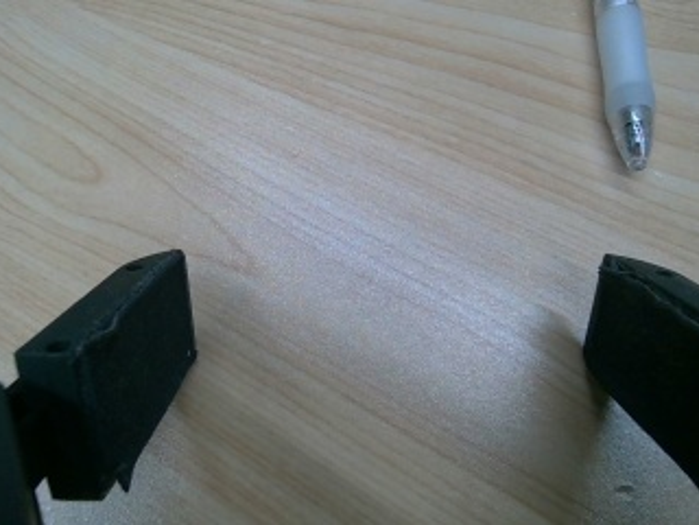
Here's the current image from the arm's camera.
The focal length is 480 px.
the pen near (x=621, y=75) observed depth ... 12.5 cm
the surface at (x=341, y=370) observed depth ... 9.8 cm
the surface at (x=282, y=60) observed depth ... 13.9 cm
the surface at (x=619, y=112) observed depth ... 12.1 cm
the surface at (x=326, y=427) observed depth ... 9.3 cm
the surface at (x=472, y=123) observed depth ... 12.8 cm
